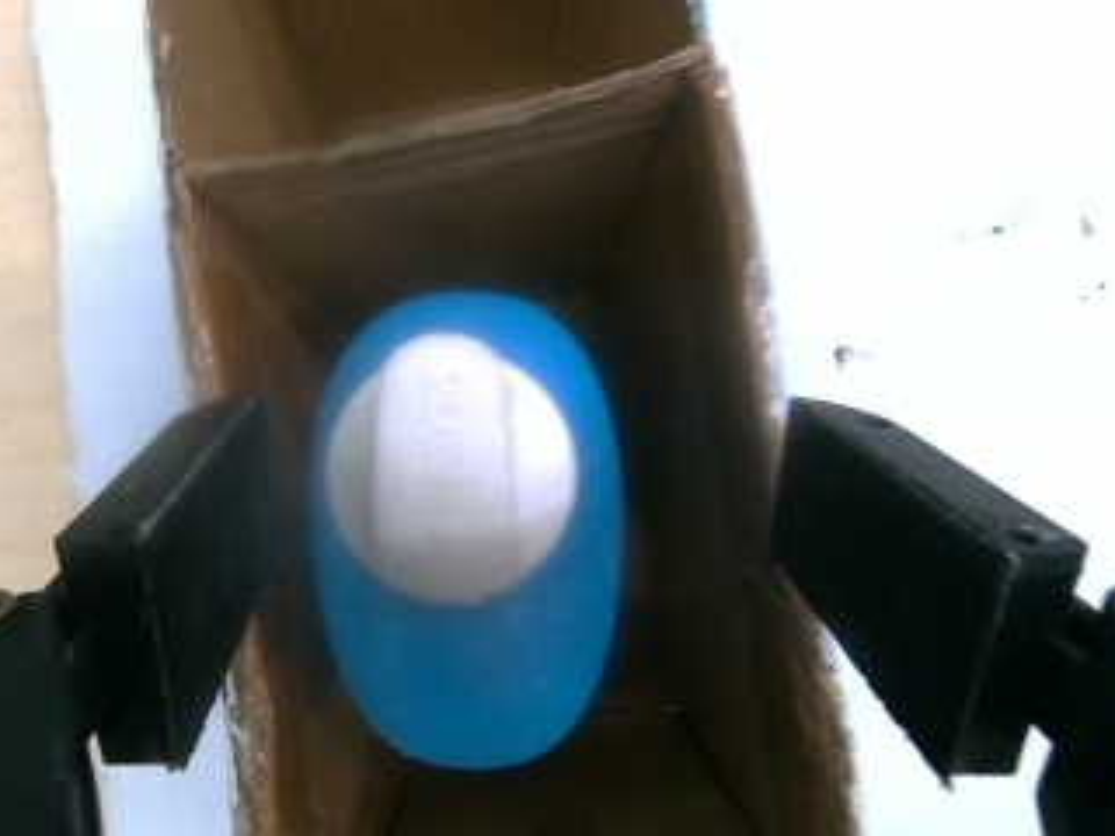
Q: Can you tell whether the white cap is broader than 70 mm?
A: No
